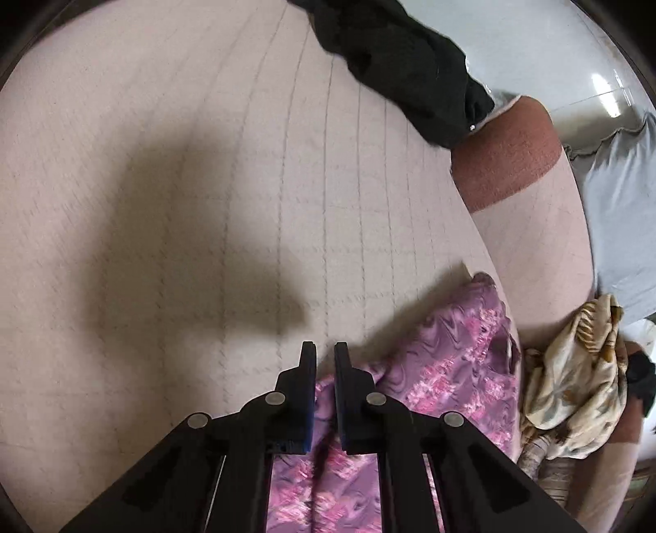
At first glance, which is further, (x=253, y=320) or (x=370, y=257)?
(x=370, y=257)

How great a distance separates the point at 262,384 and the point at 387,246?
0.136 m

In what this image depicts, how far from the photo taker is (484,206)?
12.56 inches

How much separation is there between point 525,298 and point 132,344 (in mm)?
548

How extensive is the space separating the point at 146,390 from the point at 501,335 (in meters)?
0.357

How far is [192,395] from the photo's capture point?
103 mm

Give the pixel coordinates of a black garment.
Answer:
(402, 62)

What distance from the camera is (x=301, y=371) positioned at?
97 millimetres

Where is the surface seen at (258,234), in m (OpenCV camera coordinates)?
(-0.036, -0.026, 0.135)

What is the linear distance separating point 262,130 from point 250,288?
0.105 m

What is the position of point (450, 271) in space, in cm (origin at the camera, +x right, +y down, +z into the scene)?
(13.5, -1.1, 24.8)

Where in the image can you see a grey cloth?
(615,213)

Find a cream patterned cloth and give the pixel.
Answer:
(574, 381)

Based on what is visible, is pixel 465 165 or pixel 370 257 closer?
pixel 370 257

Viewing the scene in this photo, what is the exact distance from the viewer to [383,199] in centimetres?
19.9

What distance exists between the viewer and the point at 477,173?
29.9 centimetres

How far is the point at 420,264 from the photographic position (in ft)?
0.706

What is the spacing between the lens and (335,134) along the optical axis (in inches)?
7.04

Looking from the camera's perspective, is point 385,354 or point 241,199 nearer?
point 241,199

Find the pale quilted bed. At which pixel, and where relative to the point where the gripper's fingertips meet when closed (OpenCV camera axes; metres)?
(164, 205), offset (-0.082, -0.074, -0.023)

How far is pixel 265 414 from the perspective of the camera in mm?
69
